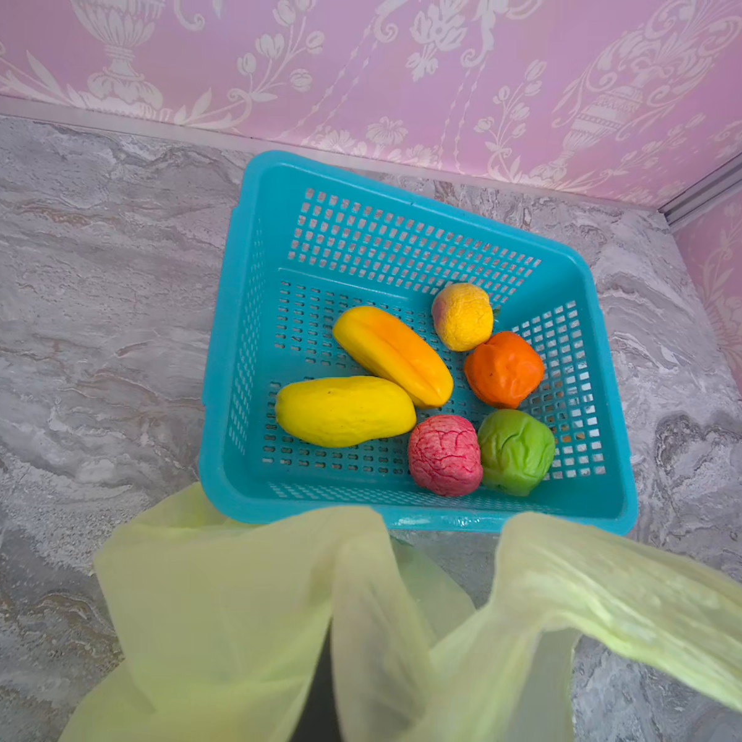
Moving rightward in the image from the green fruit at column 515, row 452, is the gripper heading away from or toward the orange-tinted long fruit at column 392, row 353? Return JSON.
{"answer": "away from"}
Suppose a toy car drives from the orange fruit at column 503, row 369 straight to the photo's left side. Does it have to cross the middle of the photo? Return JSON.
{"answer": "yes"}
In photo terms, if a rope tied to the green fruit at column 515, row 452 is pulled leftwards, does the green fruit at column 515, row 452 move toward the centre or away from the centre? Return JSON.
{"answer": "toward the centre"}
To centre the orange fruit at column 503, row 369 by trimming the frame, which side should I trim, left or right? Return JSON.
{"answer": "left"}
